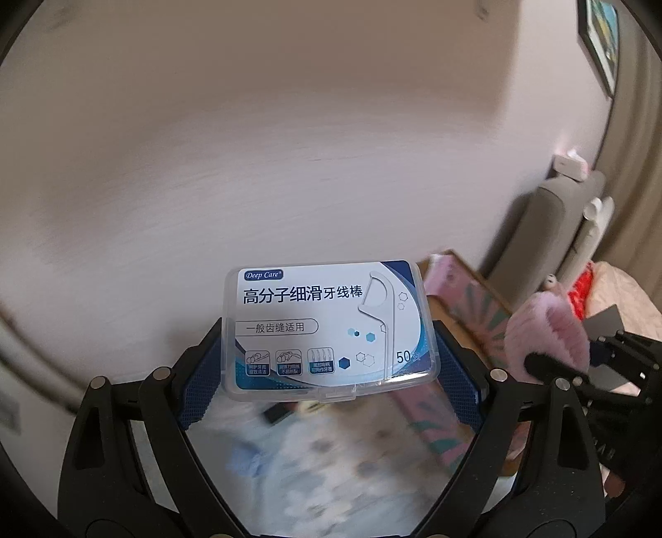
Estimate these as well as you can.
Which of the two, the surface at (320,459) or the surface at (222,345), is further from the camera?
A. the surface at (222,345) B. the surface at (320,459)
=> B
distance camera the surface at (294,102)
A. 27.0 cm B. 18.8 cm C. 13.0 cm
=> B
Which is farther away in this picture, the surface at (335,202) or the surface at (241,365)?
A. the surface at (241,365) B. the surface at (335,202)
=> B
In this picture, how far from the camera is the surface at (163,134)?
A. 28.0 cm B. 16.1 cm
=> B
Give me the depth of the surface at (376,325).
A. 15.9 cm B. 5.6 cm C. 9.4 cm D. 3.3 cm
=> C
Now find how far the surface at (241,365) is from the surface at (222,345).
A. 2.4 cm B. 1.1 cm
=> B
